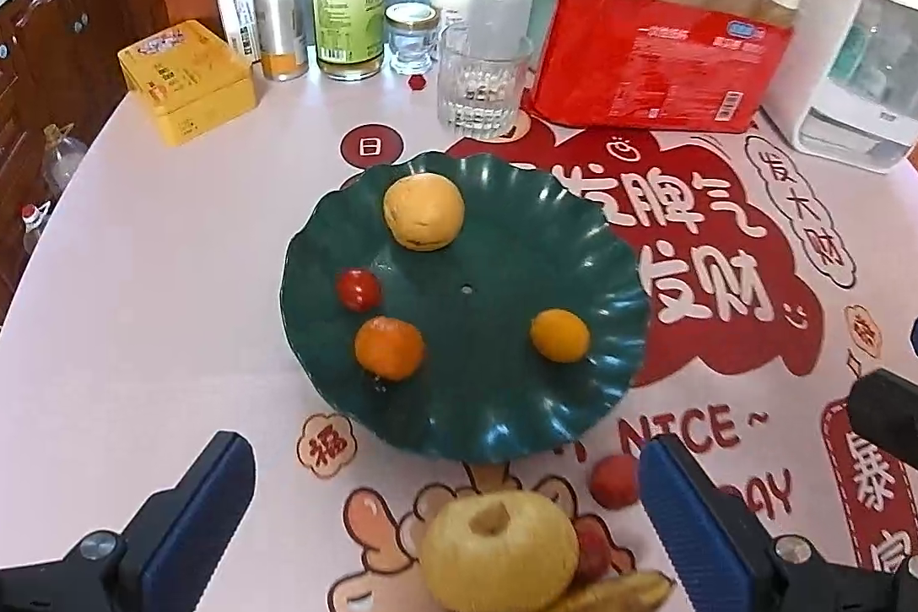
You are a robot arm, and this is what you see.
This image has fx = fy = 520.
If a depth cutoff kept only the closer of the red package near (623, 59) and the small red fruit near (613, 483), would the red package near (623, 59) be kept? no
Under the convention that brightness falls off with distance from the lens in a depth image, which object shows up more brightly, the small red fruit near (613, 483) or the red package near (623, 59)? the small red fruit
